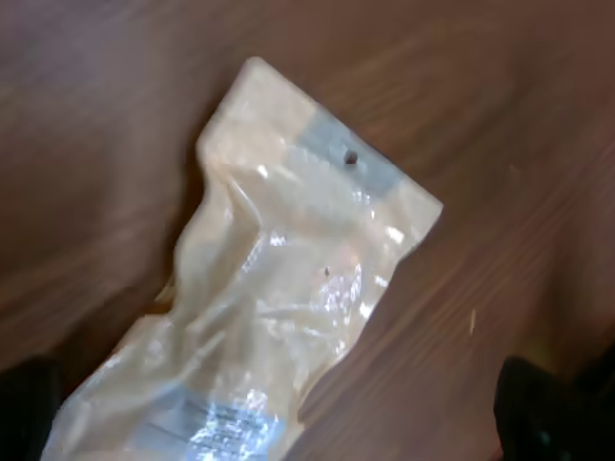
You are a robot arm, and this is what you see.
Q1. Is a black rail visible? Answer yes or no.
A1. No

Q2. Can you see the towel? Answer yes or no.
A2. No

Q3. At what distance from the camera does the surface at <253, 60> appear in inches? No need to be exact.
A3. I'd estimate 8 in.

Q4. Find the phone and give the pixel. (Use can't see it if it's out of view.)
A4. can't see it

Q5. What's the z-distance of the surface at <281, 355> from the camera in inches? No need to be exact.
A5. About 9 in from the camera.

